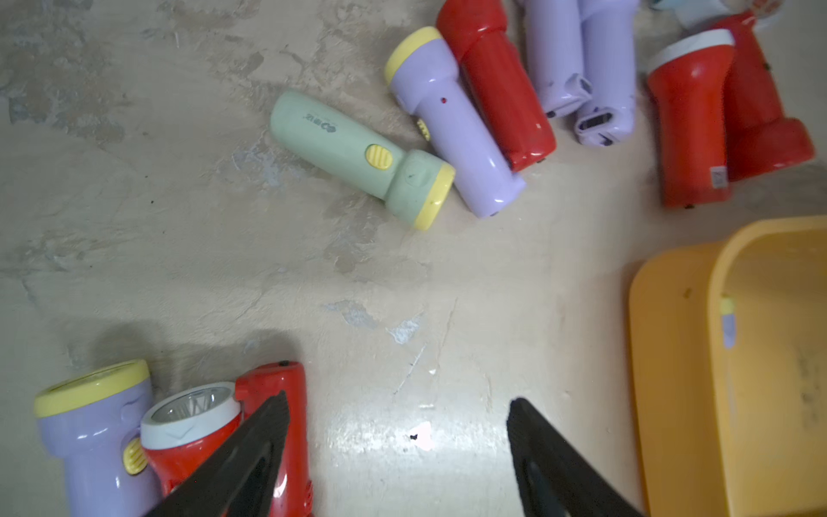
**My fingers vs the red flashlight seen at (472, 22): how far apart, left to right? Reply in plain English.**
Laterally, the red flashlight seen at (472, 22) lies away from the gripper tips by 49 millimetres to the right.

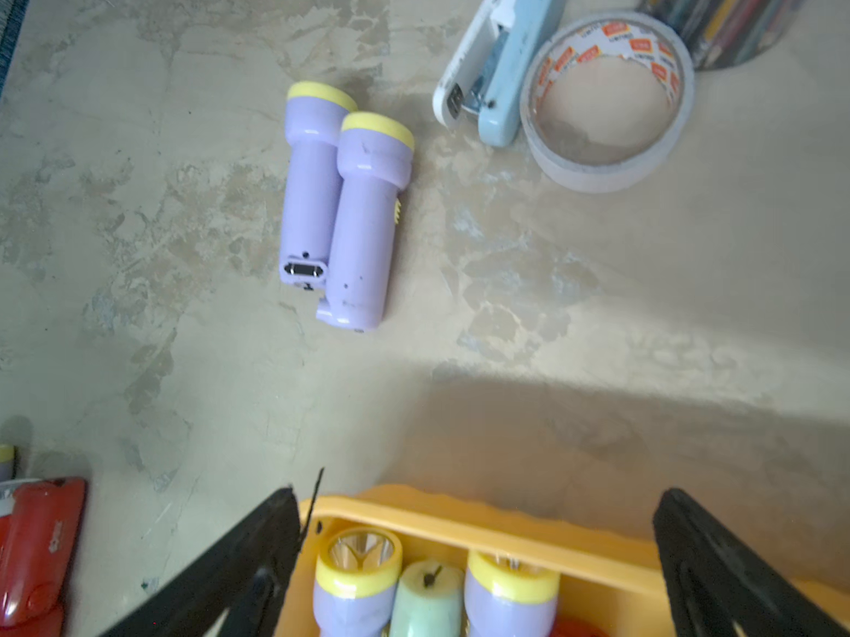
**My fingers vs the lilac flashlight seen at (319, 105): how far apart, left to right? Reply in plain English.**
Laterally, the lilac flashlight seen at (319, 105) lies away from the gripper tips by 103 millimetres to the left.

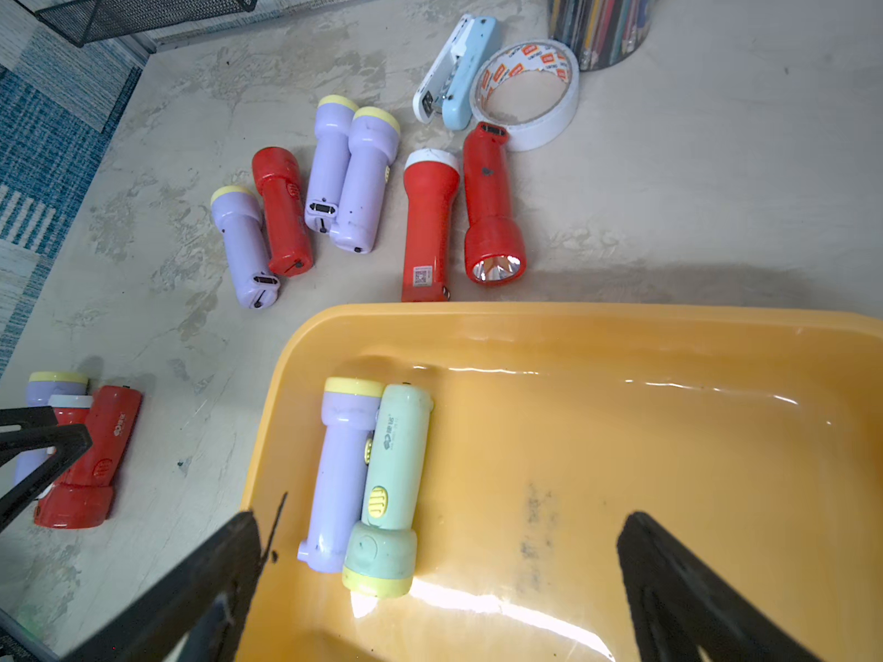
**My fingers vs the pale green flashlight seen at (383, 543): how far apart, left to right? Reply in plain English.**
Laterally, the pale green flashlight seen at (383, 543) lies away from the gripper tips by 38 millimetres to the left.

